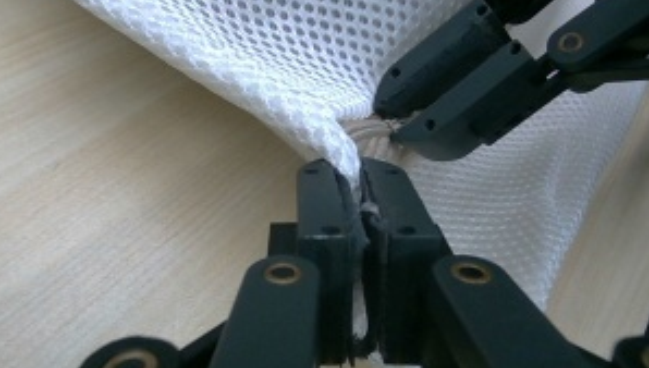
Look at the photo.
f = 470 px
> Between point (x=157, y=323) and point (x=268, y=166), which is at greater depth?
Point (x=268, y=166)
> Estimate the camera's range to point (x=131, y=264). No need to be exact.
6in
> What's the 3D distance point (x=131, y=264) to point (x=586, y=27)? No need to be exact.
5in
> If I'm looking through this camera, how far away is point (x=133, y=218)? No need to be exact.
6in
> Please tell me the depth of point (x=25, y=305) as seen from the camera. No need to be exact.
5in
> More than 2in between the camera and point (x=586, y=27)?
Yes
